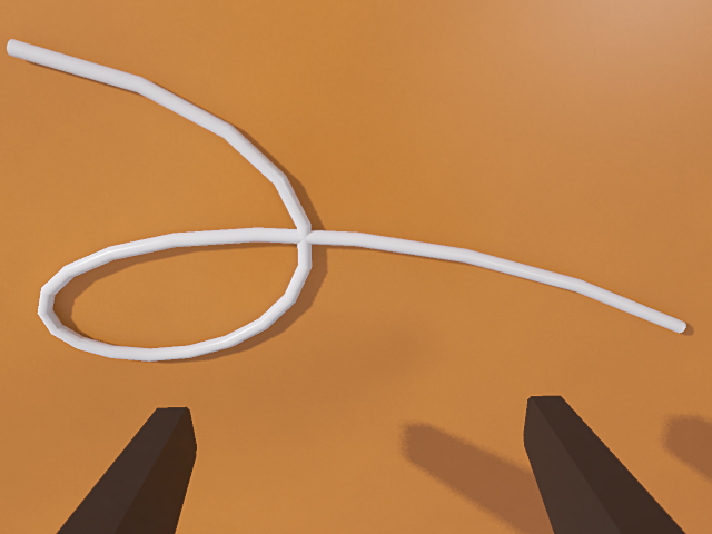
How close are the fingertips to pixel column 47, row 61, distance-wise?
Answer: 105 mm.
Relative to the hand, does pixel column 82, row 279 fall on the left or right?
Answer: Left.
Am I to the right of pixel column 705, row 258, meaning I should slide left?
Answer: No.
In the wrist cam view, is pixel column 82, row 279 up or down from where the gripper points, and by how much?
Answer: Up 17 mm.
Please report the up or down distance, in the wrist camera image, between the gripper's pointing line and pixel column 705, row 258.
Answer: Up 21 mm.
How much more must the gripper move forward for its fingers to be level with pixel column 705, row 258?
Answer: 40 mm.
